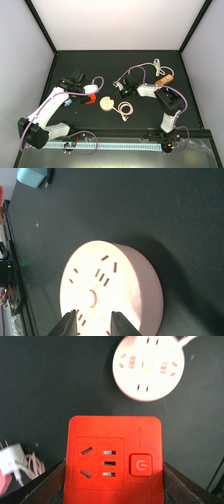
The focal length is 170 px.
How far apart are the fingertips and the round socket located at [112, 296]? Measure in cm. 3.2
